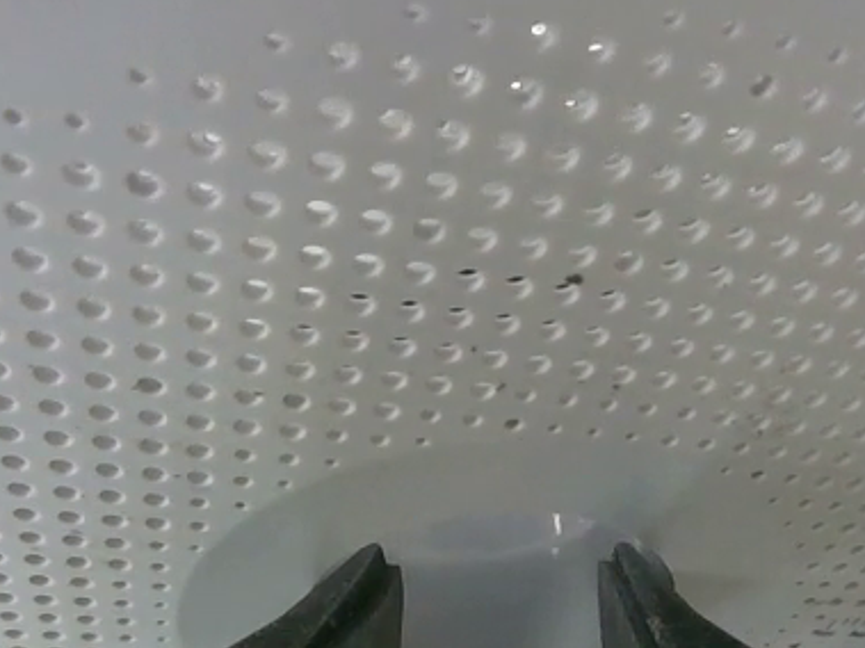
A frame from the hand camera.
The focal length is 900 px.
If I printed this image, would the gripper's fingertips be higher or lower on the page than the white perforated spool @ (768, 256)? lower
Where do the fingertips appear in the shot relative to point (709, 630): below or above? above
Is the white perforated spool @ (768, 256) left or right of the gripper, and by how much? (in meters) right 0.031
